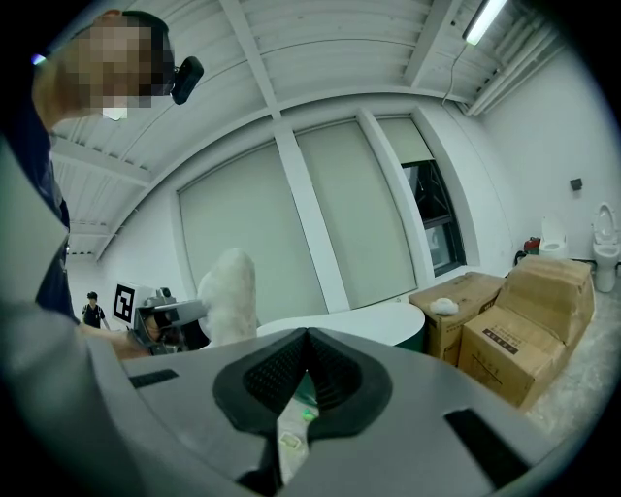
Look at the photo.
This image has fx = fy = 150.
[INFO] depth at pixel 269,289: 1.44 meters
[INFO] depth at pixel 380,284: 1.39 meters
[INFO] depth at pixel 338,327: 0.98 meters
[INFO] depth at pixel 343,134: 1.38 meters
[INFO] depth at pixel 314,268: 1.33 meters
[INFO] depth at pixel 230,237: 1.46 meters
